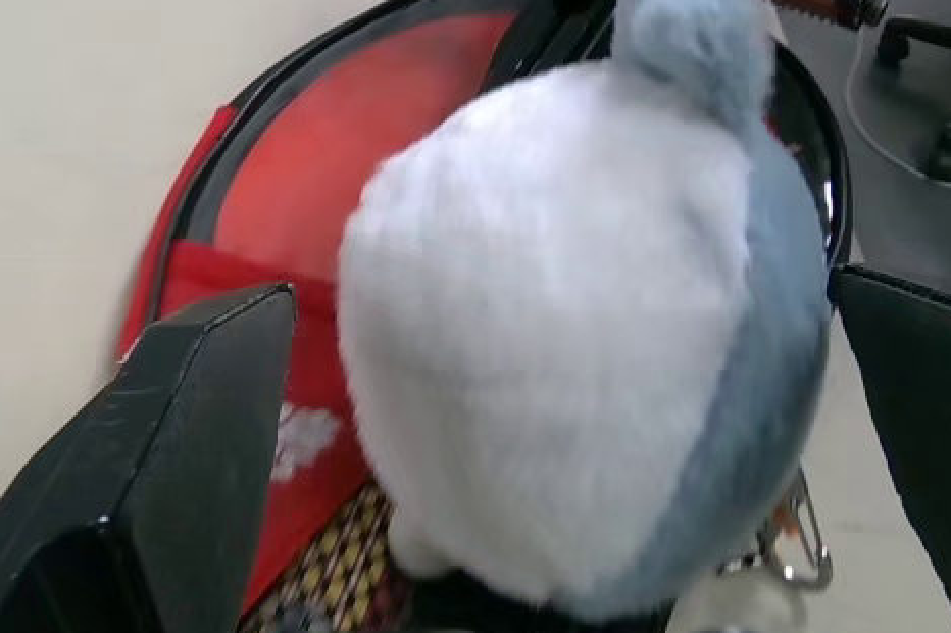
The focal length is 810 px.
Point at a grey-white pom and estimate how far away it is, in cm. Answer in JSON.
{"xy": [580, 331], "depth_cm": 7.9}
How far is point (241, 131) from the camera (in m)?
0.223
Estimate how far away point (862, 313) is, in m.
0.098
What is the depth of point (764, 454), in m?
0.084
